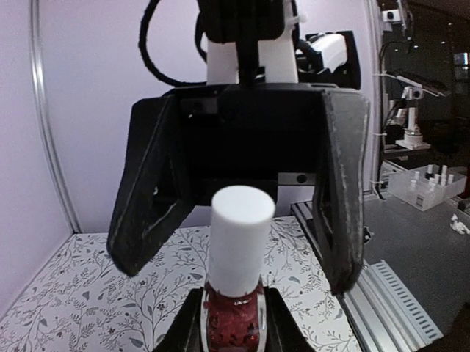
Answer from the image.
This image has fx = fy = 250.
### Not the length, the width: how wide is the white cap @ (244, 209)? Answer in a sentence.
The physical width of the white cap @ (244, 209) comes out to 15 mm.

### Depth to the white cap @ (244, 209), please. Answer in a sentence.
The distance from the camera to the white cap @ (244, 209) is 64 mm.

